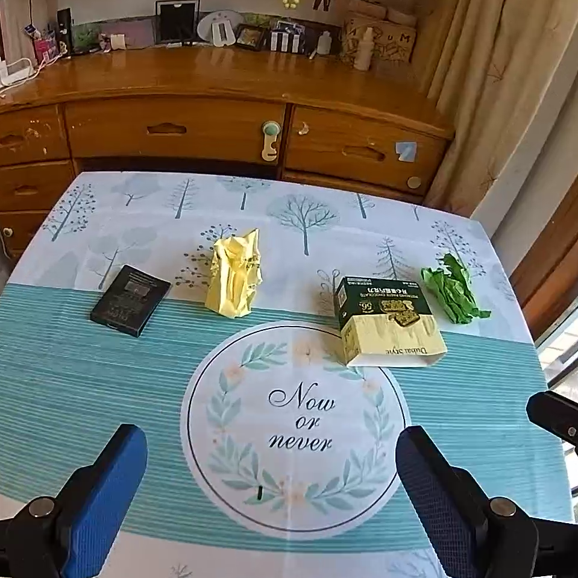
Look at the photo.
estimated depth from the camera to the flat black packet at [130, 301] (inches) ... 14.5
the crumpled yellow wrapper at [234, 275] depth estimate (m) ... 0.342
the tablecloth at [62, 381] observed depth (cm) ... 31.7
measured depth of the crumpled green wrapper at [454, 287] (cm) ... 39.1
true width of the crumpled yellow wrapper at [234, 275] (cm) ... 5.1
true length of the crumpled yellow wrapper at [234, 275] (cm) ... 7.8
